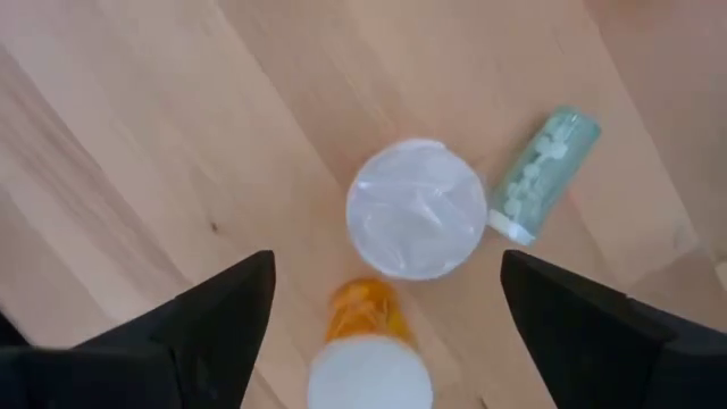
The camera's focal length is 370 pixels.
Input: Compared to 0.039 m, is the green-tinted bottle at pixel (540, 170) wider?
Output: no
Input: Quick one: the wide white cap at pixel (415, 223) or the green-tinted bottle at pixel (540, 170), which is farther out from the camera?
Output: The green-tinted bottle is the farther one.
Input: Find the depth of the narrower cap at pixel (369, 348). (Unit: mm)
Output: Around 129 mm.
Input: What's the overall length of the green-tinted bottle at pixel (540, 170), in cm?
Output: That's around 6.7 cm.
